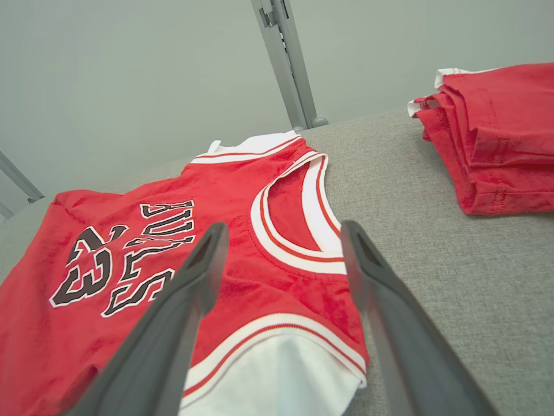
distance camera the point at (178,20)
Approx. 581 mm.
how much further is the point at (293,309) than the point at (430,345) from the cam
Approx. 94 mm.
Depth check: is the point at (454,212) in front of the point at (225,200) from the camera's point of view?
Yep.
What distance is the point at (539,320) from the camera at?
Approx. 138 mm.
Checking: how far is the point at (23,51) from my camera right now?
Approx. 649 mm.
